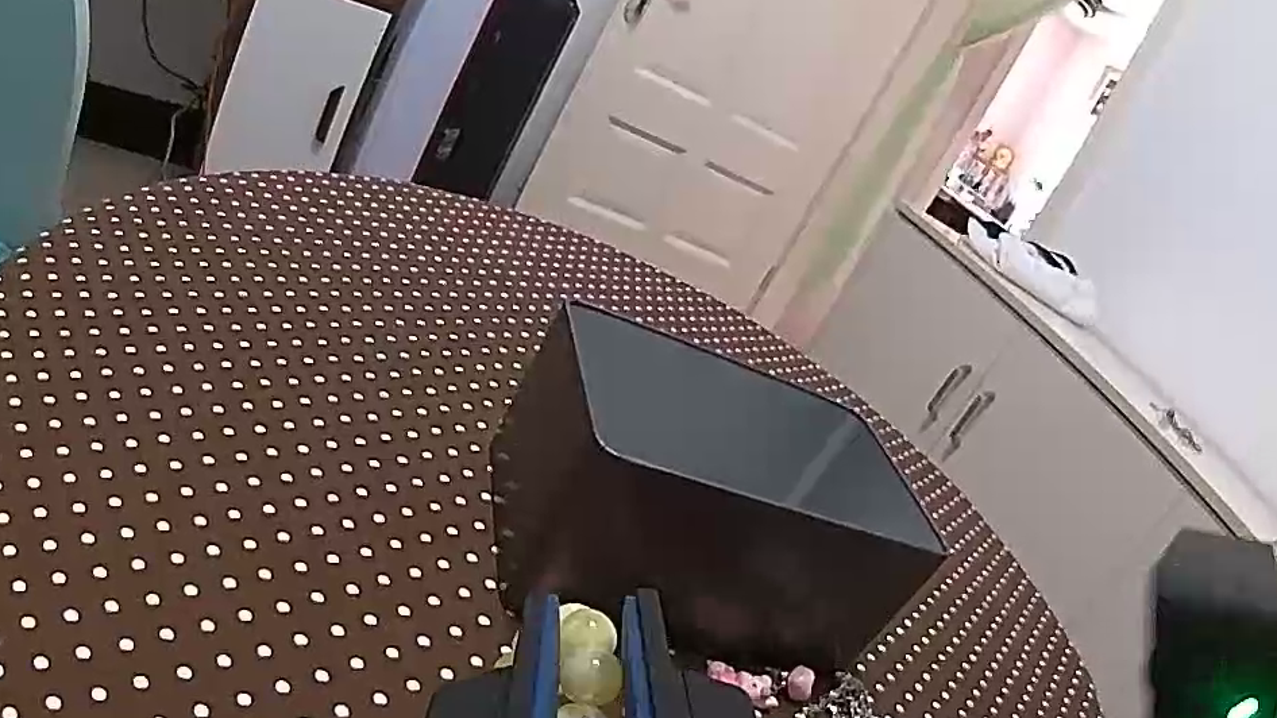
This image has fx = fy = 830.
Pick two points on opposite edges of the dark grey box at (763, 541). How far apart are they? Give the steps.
Actual size ≈ 16.2 cm
Endpoints: (495, 437), (911, 599)
Apparent size = sqrt((911 - 495)^2 + (599 - 437)^2) = 446 px
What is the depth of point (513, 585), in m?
0.250
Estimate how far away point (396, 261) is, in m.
0.416
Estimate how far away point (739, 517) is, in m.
0.243
